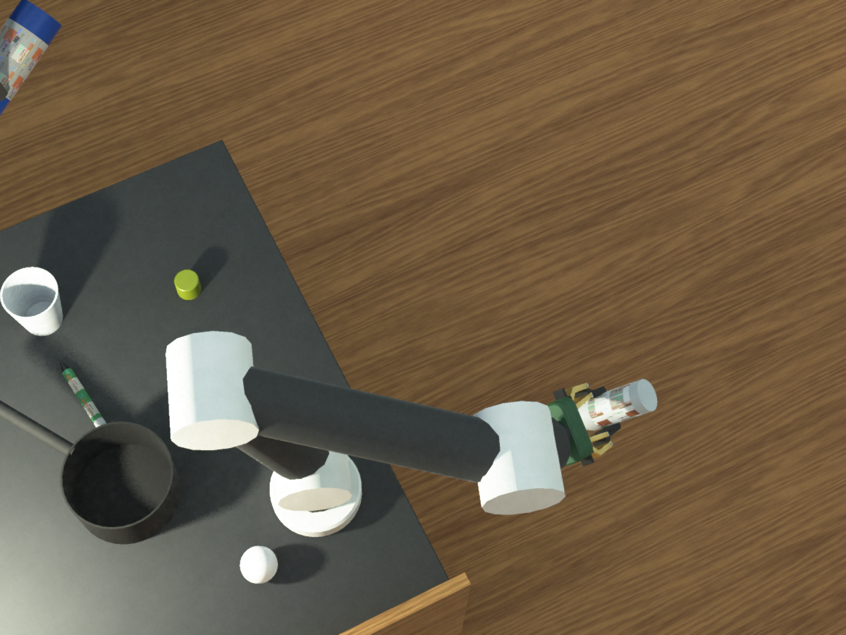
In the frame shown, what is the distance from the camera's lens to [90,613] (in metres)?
2.13

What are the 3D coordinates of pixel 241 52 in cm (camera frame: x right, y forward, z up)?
(-44.0, 339.7, 64.2)

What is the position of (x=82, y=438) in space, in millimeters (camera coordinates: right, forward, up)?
(-521, 2142, -185)

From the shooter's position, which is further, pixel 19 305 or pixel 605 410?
pixel 19 305

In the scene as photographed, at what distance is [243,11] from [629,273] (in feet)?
3.79

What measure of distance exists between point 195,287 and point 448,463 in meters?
0.71

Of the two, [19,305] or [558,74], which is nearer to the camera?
[19,305]

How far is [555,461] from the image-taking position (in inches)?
70.85

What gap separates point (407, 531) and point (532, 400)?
903 mm

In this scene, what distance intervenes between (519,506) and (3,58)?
44.49 inches

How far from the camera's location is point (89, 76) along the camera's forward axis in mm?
3362

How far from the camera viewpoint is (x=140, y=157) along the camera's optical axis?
10.733ft

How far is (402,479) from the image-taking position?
295.9 cm

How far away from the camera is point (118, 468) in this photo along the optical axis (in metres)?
2.22

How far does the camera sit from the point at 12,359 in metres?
2.29

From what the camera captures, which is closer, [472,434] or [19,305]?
[472,434]

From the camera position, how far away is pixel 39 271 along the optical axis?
2.26m
